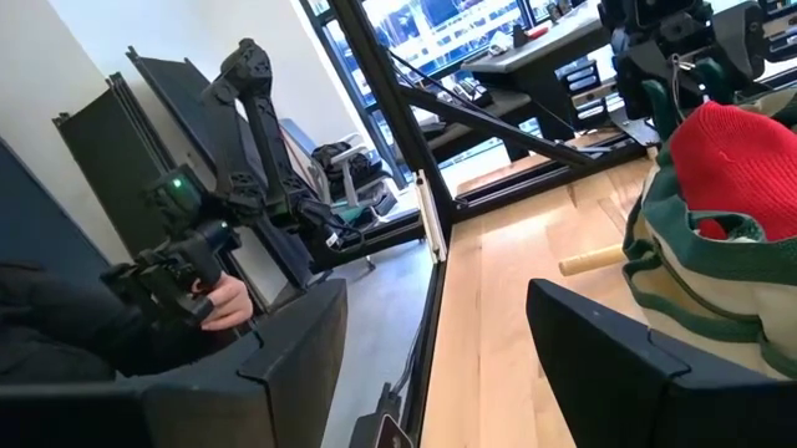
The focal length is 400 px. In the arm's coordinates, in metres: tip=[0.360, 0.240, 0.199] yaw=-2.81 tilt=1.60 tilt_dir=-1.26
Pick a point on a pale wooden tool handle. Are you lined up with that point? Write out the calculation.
Pale wooden tool handle: pixel (599, 259)
Going straight down, the gripper lands: below the image
Error right in the image ≈ 0.108 m
Error up in the image ≈ 0.270 m
Image right, in the arm's axes = (cos(yaw), sin(yaw)) = (cos(-2.81), sin(-2.81)) = (-0.946, -0.326)
Image up, in the arm's axes = (-sin(yaw), cos(yaw)) = (0.326, -0.946)
Move = error right × image right + error up × image up = 0.108 × (-0.946, -0.326) + 0.270 × (0.326, -0.946) = (-0.014, -0.291) m
Target = tip + move = (0.360, 0.240) + (-0.014, -0.291) = (0.346, -0.051) m
Distance to move = √((-0.014)² + (-0.291)²) = 0.291 m
Lined up (within 0.02 m)? 0.291 ≥ 0.02, so no
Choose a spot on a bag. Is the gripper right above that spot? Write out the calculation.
Bag: pixel (712, 286)
Going straight down, the gripper lands: below the image
Error right in the image ≈ 0.096 m
Error up in the image ≈ 0.060 m
Image right, in the arm's axes = (cos(yaw), sin(yaw)) = (cos(-2.81), sin(-2.81)) = (-0.946, -0.326)
Image up, in the arm's axes = (-sin(yaw), cos(yaw)) = (0.326, -0.946)
Move = error right × image right + error up × image up = 0.096 × (-0.946, -0.326) + 0.060 × (0.326, -0.946) = (-0.071, -0.088) m
Target = tip + move = (0.360, 0.240) + (-0.071, -0.088) = (0.289, 0.152) m
Distance to move = √((-0.071)² + (-0.088)²) = 0.113 m
Lined up (within 0.02 m)? 0.113 ≥ 0.02, so no
